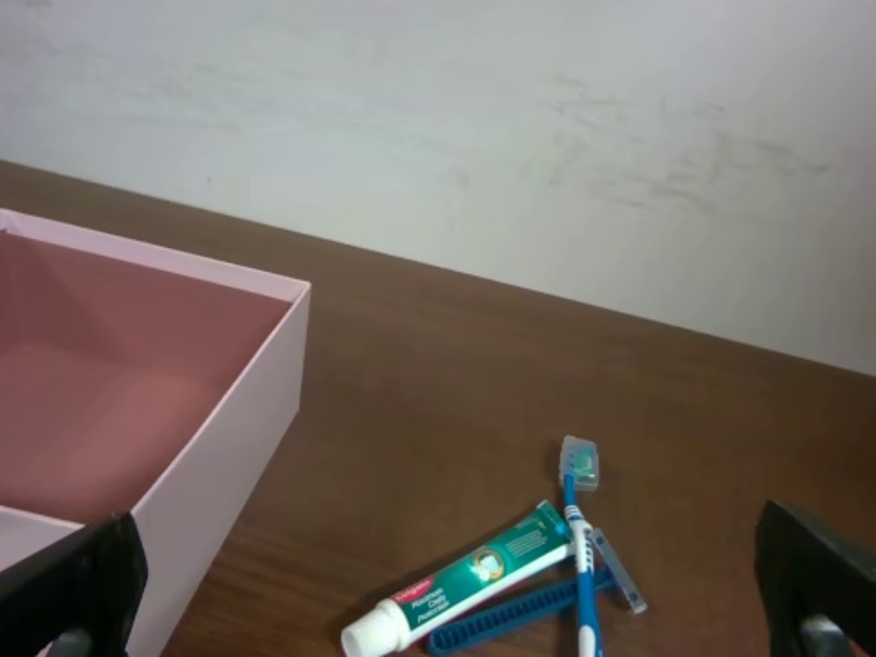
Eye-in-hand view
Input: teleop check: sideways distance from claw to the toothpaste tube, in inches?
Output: 2.0 inches to the right.
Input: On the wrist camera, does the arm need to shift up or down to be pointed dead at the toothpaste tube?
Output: Down.
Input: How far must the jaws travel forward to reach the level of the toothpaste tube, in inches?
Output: 6.3 inches.
